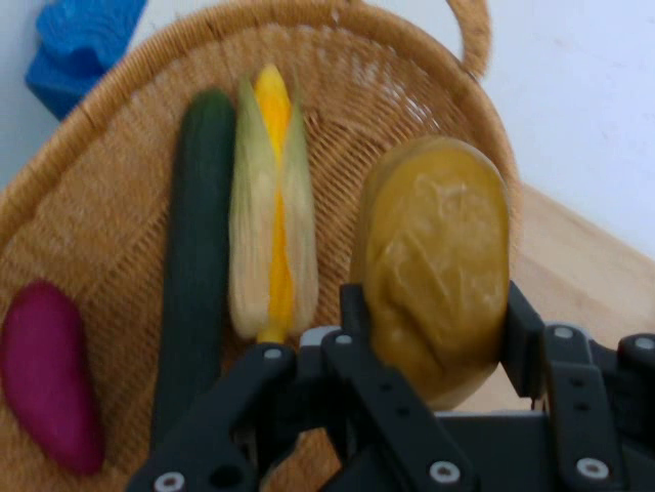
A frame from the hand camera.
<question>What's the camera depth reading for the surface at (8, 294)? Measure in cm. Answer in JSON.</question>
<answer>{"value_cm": 38}</answer>
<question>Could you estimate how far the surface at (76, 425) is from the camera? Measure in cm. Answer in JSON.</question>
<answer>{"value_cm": 35}</answer>
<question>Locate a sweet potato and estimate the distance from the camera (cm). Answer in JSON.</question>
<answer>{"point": [46, 374], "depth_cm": 36}</answer>
